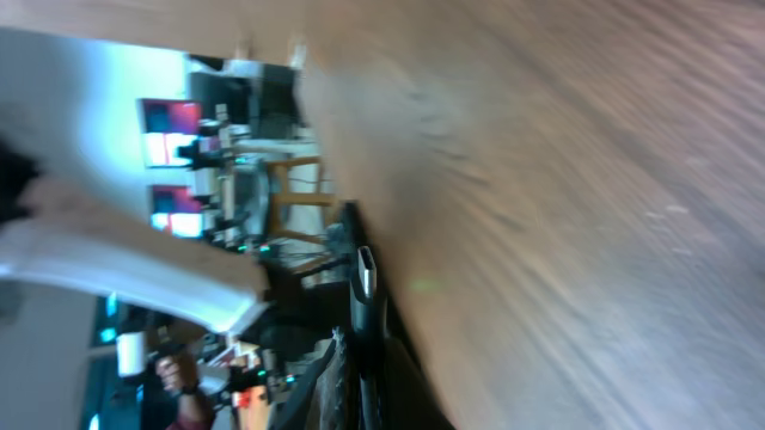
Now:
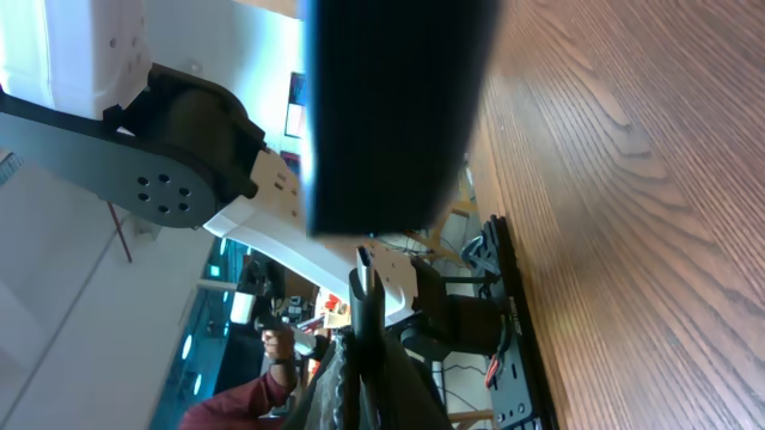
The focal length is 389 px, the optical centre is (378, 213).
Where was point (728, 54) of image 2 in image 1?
[464, 22]
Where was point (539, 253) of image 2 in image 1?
[383, 225]
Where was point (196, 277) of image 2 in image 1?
[84, 348]
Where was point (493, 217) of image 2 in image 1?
[347, 204]
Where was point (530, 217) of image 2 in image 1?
[372, 197]
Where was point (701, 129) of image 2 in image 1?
[461, 88]
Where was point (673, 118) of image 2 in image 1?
[444, 82]
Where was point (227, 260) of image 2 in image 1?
[120, 319]
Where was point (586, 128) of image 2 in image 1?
[393, 104]
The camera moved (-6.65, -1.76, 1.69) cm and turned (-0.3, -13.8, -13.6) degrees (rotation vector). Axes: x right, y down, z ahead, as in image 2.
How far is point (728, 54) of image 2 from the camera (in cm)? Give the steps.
In image 1: (464, 22)
Lens distortion: small
Corrected for the turn = (464, 22) rotated by (0.3, 13.8, 13.6) degrees = (619, 40)
Shift in x = 619 − 728 = -109 px
Pixels from centre = 619 − 378 = 241 px
Depth = (focal length × move right − pixels from centre × move ahead) ÷ shift = (389 × (-6.65) − 241 × 1.69) ÷ (-109) = (-2586.85 − 407.29) ÷ (-109) = -2994.14 ÷ (-109) = 27.5 cm
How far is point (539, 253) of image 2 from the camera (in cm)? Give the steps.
In image 1: (383, 225)
Lens distortion: small
Corrected for the turn = (383, 225) rotated by (0.3, 13.8, 13.6) degrees = (475, 236)
Shift in x = 475 − 539 = -64 px
Pixels from centre = 475 − 378 = 97 px
Depth = (focal length × move right − pixels from centre × move ahead) ÷ shift = (389 × (-6.65) − 97 × 1.69) ÷ (-64) = (-2586.85 − 163.93) ÷ (-64) = -2750.78 ÷ (-64) = 43.0 cm
